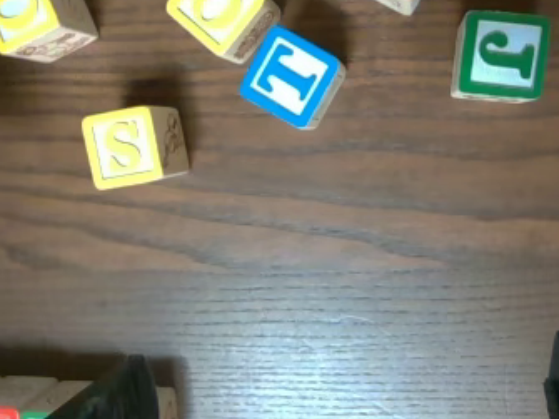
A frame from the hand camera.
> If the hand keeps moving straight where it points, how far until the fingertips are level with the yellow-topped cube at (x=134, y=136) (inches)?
The yellow-topped cube at (x=134, y=136): 5.2 in.
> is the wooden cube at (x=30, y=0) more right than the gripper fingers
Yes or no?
No
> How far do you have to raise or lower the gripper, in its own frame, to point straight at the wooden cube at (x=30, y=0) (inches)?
In the end effector's frame, the vertical correction needed to align with the wooden cube at (x=30, y=0) is 2.0 in up.
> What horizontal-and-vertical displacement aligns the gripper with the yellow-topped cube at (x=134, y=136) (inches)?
It needs 3.2 in to the left and 0.1 in up.
